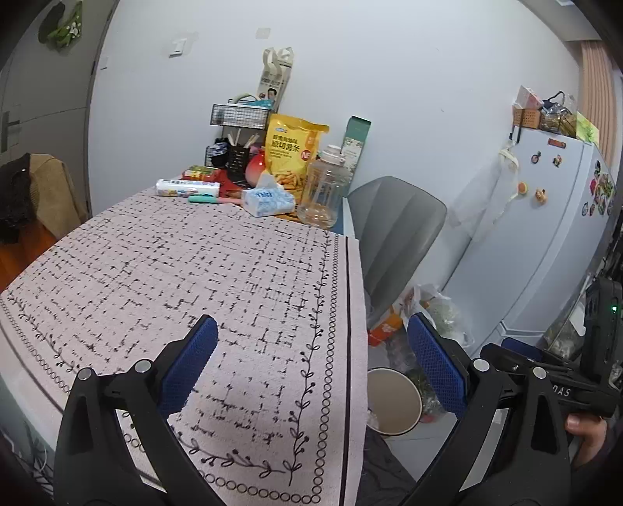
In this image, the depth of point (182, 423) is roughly 0.177m.
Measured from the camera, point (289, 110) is 0.931m away.
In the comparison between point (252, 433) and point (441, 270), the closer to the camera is point (252, 433).
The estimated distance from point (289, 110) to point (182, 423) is 1.101m.
